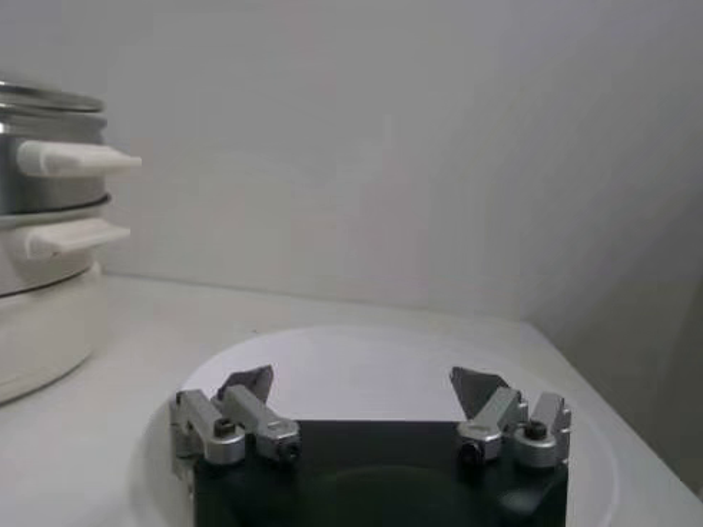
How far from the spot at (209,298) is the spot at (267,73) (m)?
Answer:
0.313 m
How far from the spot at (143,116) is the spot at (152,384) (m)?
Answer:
0.406 m
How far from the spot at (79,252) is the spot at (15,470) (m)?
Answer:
0.174 m
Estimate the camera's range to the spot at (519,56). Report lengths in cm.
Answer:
59.8 cm or so.
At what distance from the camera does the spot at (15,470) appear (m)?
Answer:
0.291 m from the camera.
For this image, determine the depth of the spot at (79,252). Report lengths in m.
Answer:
Looks like 0.391 m.
